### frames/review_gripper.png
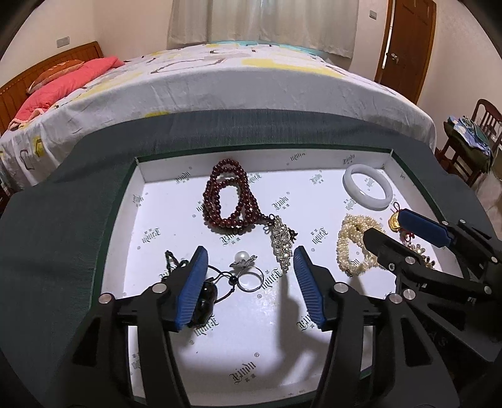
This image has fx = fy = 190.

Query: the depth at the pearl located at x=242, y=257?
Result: That's 142 mm.
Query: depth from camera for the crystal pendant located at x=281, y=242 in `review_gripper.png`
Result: Depth: 153 mm.
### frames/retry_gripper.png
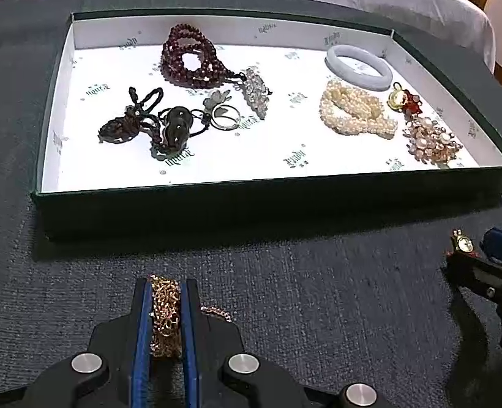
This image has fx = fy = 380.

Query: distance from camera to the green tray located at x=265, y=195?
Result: Roughly 170 mm from the viewpoint.
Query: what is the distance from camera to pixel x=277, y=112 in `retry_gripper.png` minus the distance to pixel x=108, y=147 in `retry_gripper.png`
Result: Roughly 56 mm farther from the camera.
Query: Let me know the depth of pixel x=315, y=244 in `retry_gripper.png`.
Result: It's about 194 mm away.
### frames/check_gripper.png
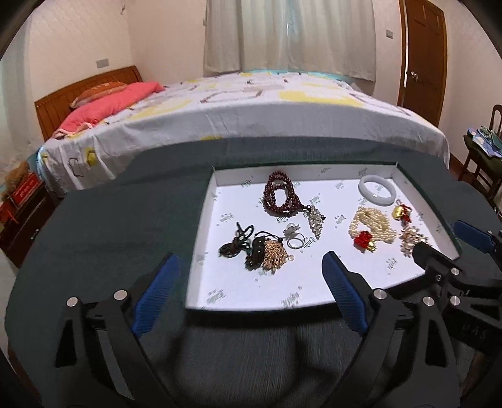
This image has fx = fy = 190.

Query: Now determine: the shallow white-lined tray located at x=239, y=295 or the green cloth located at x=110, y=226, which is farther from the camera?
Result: It's the green cloth.
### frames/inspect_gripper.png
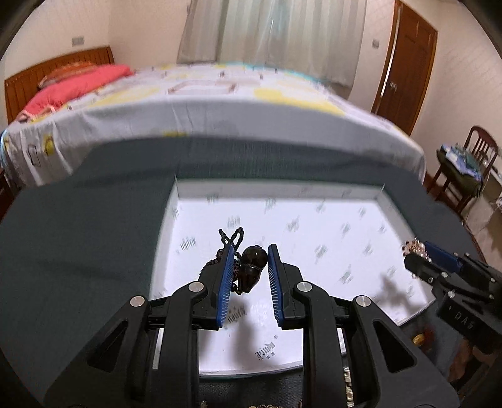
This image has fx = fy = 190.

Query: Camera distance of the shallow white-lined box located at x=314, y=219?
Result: The camera is 245 mm from the shallow white-lined box located at x=314, y=219.
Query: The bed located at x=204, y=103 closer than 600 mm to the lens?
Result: yep
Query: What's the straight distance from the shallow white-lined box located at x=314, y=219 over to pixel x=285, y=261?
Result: The distance is about 78 mm.
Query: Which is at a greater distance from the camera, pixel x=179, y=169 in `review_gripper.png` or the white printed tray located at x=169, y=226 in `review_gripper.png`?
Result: Pixel x=179, y=169 in `review_gripper.png` is deeper.
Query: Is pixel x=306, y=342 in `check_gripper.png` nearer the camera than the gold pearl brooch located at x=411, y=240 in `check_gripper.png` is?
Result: yep
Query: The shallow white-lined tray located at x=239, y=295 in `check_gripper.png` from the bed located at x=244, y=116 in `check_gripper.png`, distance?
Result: Around 446 mm.
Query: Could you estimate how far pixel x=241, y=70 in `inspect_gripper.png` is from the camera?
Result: It's 1101 mm away.
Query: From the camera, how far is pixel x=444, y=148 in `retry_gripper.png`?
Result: It's about 259 mm away.
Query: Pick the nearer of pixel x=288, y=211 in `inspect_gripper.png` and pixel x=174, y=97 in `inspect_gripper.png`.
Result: Pixel x=288, y=211 in `inspect_gripper.png`, it seems.
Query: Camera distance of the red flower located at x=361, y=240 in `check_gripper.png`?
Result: 197 mm.
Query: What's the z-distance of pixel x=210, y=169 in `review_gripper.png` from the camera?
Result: Approximately 201 mm.
